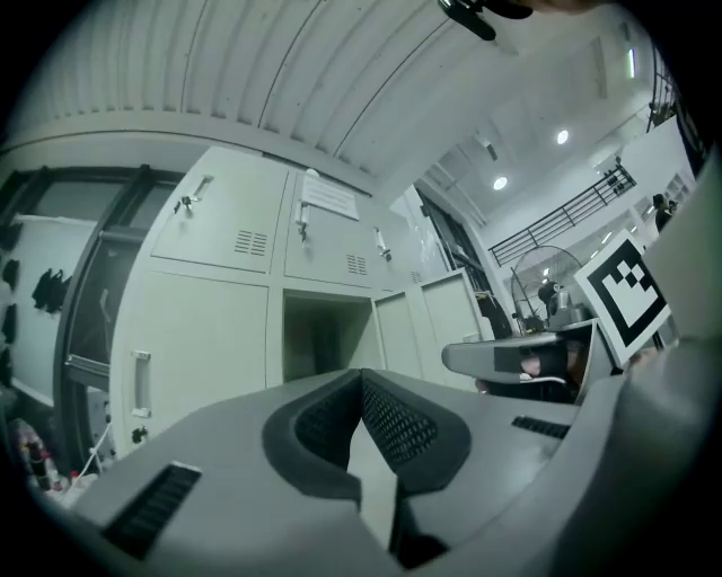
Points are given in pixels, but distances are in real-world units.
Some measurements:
> Distance of the spot at pixel column 316, row 266 relative to the spot at pixel column 278, row 136?
1.604m.
> The spot at pixel column 278, row 136 is how far from the camera?
1.137m.
> What is the distance between the spot at pixel column 262, row 399 and the spot at pixel column 411, row 236, measured point to point?
0.884m.
